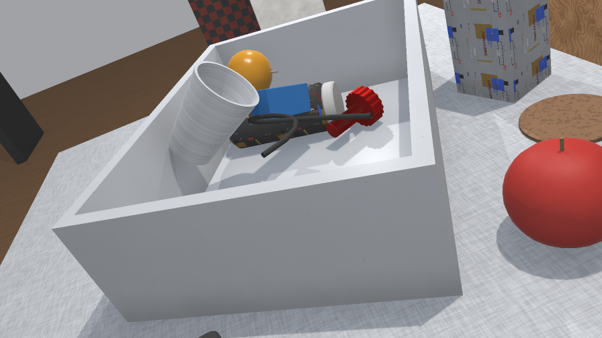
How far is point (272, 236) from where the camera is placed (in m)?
0.337

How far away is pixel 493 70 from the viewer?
0.520m

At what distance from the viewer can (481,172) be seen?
1.458 ft

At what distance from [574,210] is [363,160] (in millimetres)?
247

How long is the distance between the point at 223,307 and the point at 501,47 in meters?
0.386

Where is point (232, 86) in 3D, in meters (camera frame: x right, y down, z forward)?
(-0.077, -0.092, 0.519)

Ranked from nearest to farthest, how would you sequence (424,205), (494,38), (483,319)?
(424,205), (483,319), (494,38)

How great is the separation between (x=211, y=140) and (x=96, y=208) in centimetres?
13.7

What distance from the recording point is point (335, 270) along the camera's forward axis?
0.347 metres

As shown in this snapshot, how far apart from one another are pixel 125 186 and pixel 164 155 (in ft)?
0.254

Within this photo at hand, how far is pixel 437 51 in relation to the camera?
0.702 metres

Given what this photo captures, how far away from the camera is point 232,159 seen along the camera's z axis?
0.627 meters

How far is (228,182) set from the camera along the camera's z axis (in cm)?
57.9

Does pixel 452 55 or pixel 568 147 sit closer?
pixel 568 147

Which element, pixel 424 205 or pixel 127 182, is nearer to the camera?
pixel 424 205

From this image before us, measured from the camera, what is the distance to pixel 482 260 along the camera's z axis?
0.360 m

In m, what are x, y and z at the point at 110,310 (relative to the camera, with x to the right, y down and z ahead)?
(-0.187, 0.139, 0.456)
